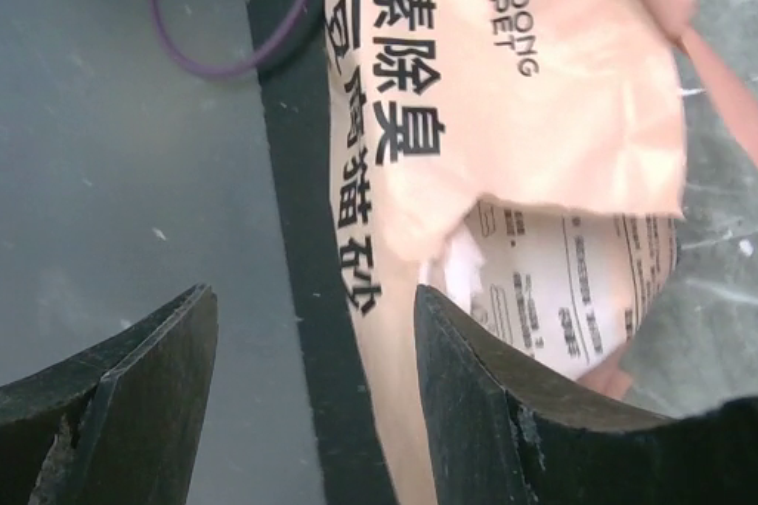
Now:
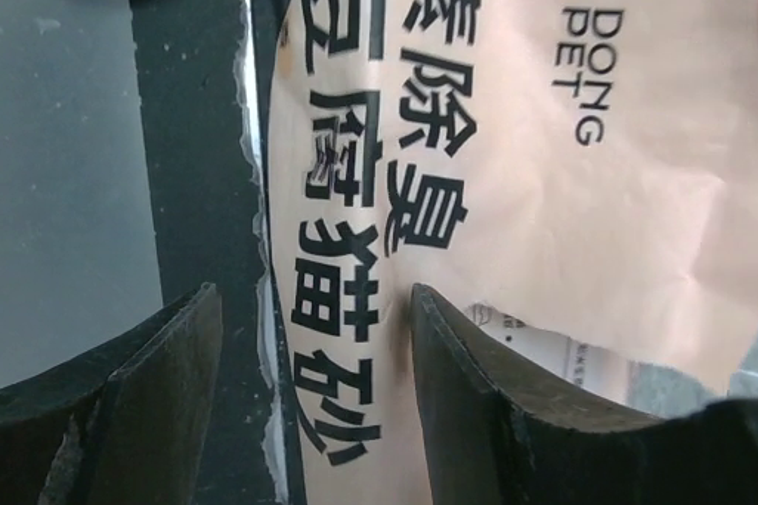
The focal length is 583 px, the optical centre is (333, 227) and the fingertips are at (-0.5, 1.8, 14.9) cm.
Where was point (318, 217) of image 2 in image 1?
[352, 156]
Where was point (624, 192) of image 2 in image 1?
[561, 100]
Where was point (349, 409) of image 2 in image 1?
[371, 268]
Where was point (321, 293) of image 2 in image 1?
[350, 199]
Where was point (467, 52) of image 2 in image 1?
[429, 33]
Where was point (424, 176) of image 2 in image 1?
[404, 107]
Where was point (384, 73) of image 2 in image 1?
[361, 53]
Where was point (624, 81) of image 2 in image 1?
[541, 31]
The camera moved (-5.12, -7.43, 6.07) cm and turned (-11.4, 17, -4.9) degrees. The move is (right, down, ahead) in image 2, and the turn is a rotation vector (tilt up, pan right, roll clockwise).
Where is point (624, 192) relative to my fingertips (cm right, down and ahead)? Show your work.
Match in image 1: (561, 100)
Lens distortion: small
With the camera's turn undone = (561, 100) rotated by (11.4, -17, 4.9) degrees = (399, -2)
Disparity in x = 399 − 624 = -225 px
Pixels from centre = 399 − 333 = 66 px
Depth = (focal length × move right − pixels from centre × move ahead) ÷ disparity = (583 × (-5.12) − 66 × 6.07) ÷ (-225) = (-2984.96 − 400.62) ÷ (-225) = -3385.58 ÷ (-225) = 15.0 cm
Right of the camera = (x − centre x) × depth ÷ focal length = (624 − 333) × 15.0 ÷ 583 = 7.5 cm
Down from the camera = (y − centre y) × depth ÷ focal length = (192 − 227) × 15.0 ÷ 583 = -0.9 cm
Offset = (right, down, depth) − fingertips = (7.5, -0.9, 15.0) − (-0.5, 1.8, 14.9) = (8.0, -2.7, 0.1) cm
Between the fingers? no
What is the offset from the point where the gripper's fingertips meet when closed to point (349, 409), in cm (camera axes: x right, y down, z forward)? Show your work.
Match in image 1: (371, 268)
Lens distortion: small
With the camera's turn undone = (371, 268) rotated by (11.4, -17, 4.9) degrees = (196, 146)
Disparity in y = 146 − 409 = -263 px
Pixels from centre = 146 − 227 = -81 px
Depth = (focal length × move down − pixels from centre × move ahead) ÷ disparity = (583 × (-7.43) − (-81) × 6.07) ÷ (-263) = (-4331.69 − (-491.67)) ÷ (-263) = -3840.02 ÷ (-263) = 14.6 cm
Right of the camera = (x − centre x) × depth ÷ focal length = (349 − 333) × 14.6 ÷ 583 = 0.4 cm
Down from the camera = (y − centre y) × depth ÷ focal length = (409 − 227) × 14.6 ÷ 583 = 4.6 cm
Offset = (right, down, depth) − fingertips = (0.4, 4.6, 14.6) − (-0.5, 1.8, 14.9) = (0.9, 2.8, -0.3) cm
Between the fingers? maybe
